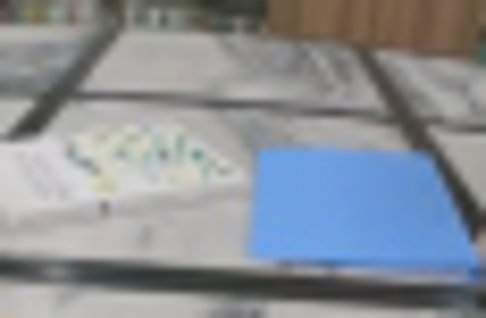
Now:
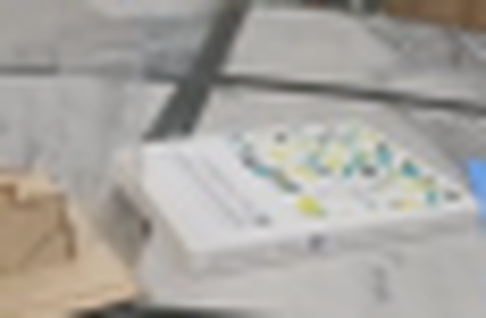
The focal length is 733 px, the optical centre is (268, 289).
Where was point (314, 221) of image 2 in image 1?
[105, 193]
